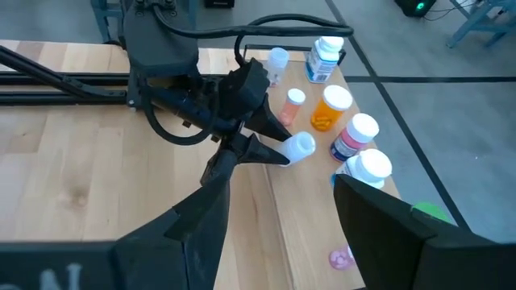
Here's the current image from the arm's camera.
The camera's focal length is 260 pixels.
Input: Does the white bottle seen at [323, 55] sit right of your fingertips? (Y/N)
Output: Y
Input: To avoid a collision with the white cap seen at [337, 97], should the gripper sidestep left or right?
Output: left
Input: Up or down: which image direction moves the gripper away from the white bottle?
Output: down
